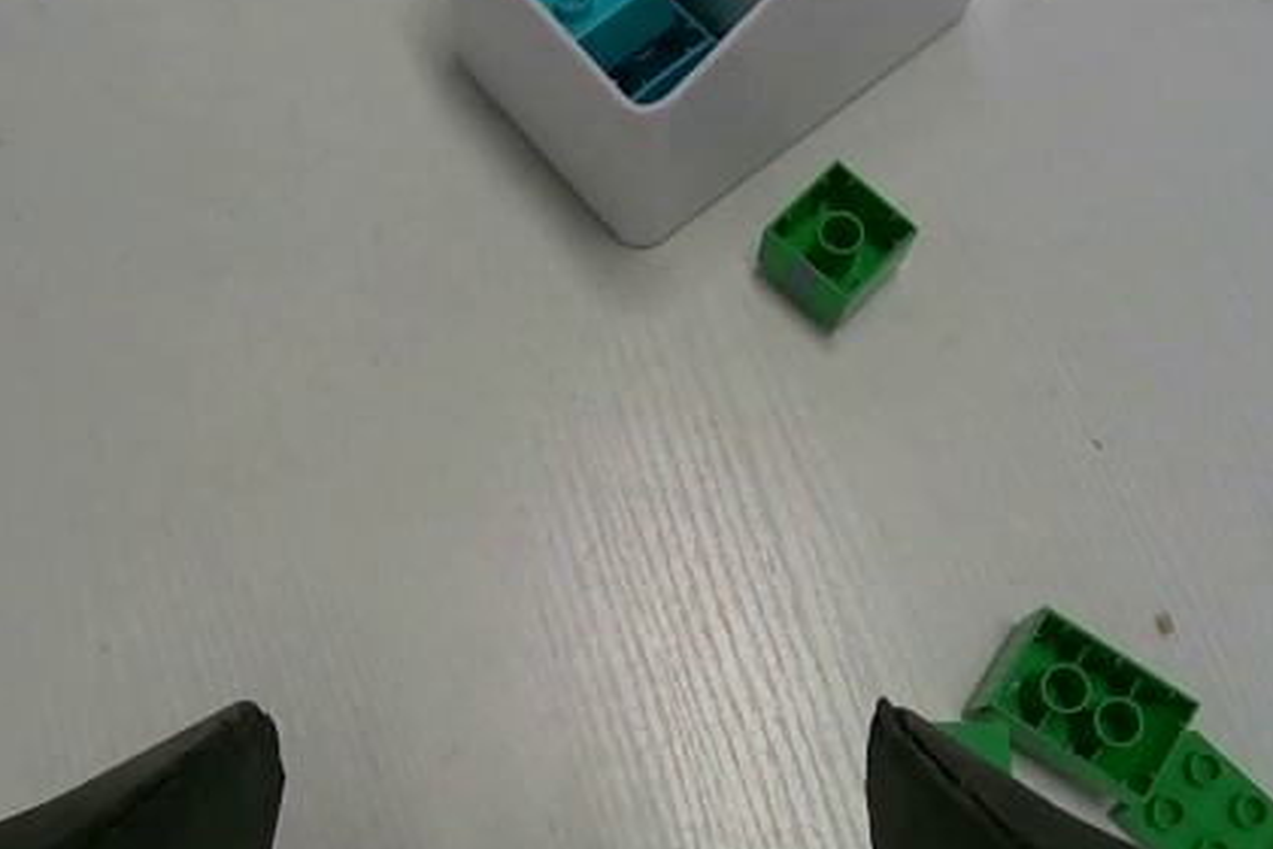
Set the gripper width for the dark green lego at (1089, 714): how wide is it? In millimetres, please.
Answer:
35 millimetres
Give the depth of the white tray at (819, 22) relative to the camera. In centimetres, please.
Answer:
30.4 centimetres
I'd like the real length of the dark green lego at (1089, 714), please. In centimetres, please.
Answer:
5.0 centimetres
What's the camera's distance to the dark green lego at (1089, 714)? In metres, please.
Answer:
0.310 metres
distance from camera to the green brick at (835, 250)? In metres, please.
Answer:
0.334 metres
